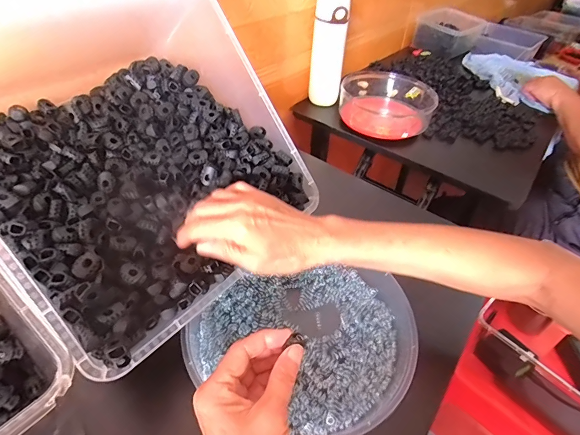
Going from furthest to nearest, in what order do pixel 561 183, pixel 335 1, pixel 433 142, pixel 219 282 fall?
pixel 561 183, pixel 433 142, pixel 335 1, pixel 219 282

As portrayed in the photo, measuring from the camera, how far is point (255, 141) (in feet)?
1.474

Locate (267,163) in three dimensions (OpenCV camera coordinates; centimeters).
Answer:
(-2.6, -6.5, 43.2)

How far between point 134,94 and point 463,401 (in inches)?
29.14

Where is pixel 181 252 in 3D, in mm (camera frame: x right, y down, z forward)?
(-107, 35, 367)

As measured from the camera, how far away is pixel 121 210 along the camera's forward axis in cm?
36.3

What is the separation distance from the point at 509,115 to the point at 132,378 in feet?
2.954

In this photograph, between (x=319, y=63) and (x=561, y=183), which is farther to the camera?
(x=561, y=183)

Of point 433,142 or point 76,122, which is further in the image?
point 433,142

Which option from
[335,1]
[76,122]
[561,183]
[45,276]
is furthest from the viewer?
[561,183]

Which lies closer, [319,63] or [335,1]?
[335,1]

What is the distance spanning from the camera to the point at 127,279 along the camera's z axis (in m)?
0.323

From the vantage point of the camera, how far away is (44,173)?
367 millimetres

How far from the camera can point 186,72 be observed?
457mm

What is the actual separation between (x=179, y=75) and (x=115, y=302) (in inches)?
11.05

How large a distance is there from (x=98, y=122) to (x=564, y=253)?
1.622 feet

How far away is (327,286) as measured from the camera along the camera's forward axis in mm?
446

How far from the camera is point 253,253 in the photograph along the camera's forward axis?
0.322m

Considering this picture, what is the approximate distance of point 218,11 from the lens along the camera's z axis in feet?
1.305

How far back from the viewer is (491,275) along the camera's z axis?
1.064 feet

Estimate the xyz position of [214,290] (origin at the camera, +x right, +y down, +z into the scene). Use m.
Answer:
(-0.072, 0.069, 0.354)

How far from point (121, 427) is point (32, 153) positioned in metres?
0.284

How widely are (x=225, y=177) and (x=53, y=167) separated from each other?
0.555ft
